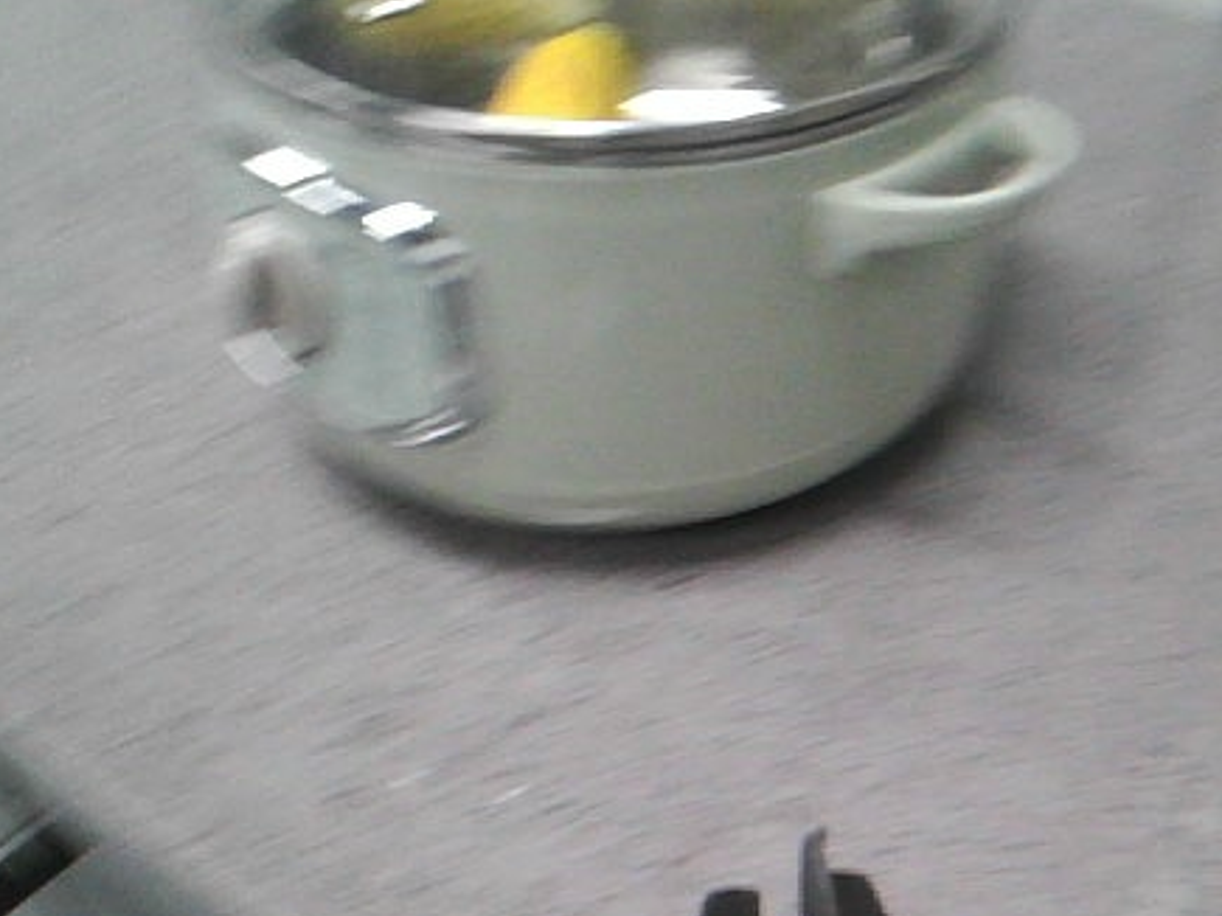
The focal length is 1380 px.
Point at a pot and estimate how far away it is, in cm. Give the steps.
Location: (653, 313)
Endpoints: (223, 248), (995, 248)
Apparent size = 995 - 223 = 772 px
True size: about 21.6 cm
Distance from the camera = focal length * true size / apparent size = 1380 * 21.6 / 772 = 38.6 cm
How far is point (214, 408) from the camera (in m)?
0.479
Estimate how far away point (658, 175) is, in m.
0.332
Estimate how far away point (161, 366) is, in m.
0.495
